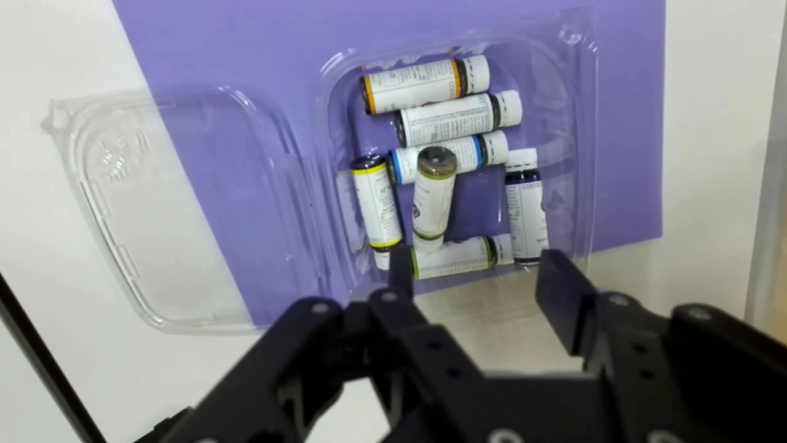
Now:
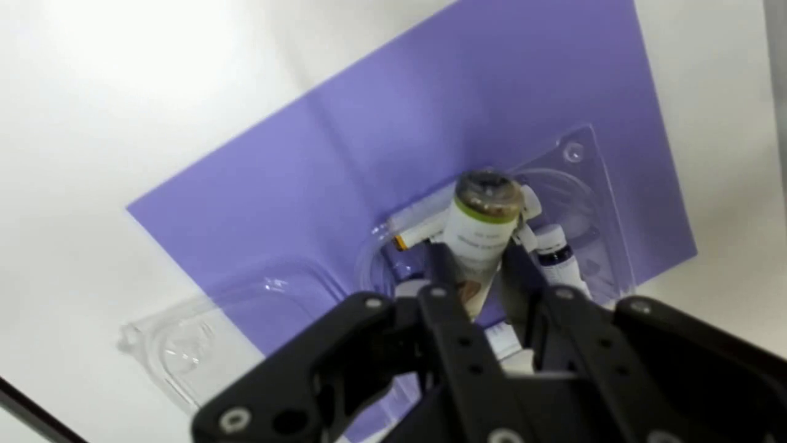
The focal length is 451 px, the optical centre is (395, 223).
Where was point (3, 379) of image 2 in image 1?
out of view
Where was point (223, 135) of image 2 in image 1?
out of view
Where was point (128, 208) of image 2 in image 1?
out of view
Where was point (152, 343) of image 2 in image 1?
[79, 135]
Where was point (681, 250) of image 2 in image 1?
[649, 215]
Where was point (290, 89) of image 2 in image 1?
out of view
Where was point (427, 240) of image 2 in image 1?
[397, 111]
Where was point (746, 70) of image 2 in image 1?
[757, 34]
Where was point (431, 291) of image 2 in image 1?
on the gripper
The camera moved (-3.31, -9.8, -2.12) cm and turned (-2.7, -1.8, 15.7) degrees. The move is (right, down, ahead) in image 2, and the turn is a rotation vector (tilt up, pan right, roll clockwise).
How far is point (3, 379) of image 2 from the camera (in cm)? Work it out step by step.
In image 1: out of view, so can't triangulate
Depth by eye ≈ 30.6 cm
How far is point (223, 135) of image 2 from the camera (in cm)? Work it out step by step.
In image 1: out of view, so can't triangulate
Depth by eye ≈ 26.8 cm
